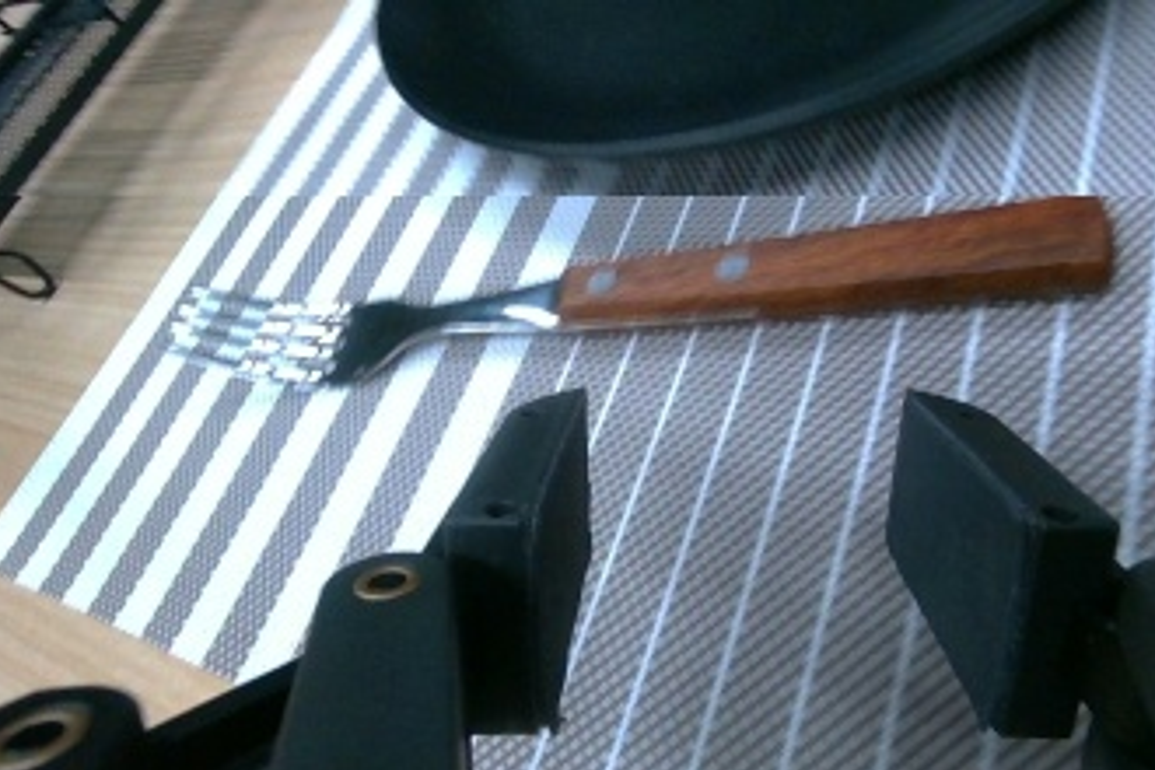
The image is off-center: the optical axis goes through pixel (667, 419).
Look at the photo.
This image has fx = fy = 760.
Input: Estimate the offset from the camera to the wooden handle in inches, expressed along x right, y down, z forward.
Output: [2.4, -1.1, 5.1]
